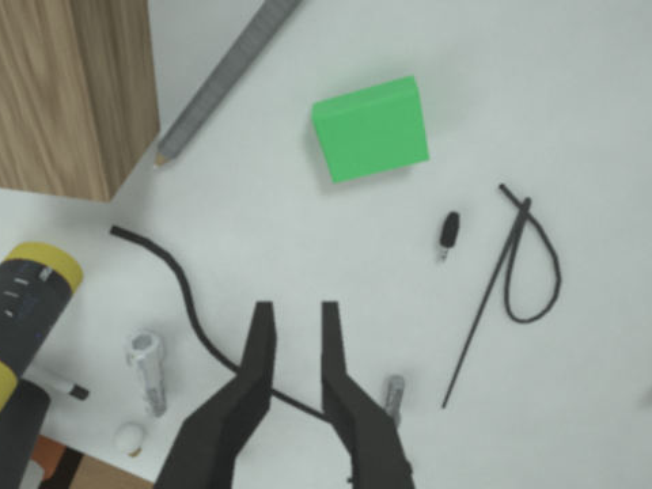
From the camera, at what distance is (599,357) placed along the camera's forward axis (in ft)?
1.051

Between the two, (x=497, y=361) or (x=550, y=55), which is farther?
(x=497, y=361)

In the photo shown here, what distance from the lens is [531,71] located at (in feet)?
0.613

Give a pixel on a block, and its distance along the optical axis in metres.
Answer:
[371,129], 0.186 metres

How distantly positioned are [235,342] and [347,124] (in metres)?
0.196

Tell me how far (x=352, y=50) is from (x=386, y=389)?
26.7 cm

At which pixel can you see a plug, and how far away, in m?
(448,234), 0.236 m

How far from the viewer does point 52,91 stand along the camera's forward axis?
134 millimetres

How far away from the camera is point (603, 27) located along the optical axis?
175 millimetres

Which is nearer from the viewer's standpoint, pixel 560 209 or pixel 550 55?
pixel 550 55

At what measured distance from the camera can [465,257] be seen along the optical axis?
0.846 ft

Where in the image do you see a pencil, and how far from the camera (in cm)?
(224, 76), 18.1 cm

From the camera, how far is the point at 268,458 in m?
0.441

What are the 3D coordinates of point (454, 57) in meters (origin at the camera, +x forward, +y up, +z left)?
(0.184, 0.080, -0.055)

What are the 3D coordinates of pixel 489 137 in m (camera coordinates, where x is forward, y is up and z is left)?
(0.208, 0.052, -0.079)

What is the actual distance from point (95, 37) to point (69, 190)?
0.182 ft

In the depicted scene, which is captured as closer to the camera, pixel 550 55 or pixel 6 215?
pixel 550 55

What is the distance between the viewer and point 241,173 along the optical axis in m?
0.223

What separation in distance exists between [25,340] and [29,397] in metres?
0.169

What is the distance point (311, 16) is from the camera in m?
0.175

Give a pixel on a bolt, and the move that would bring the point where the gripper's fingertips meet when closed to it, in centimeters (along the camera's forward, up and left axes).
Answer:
(146, 360), offset (14.2, -5.2, 11.3)
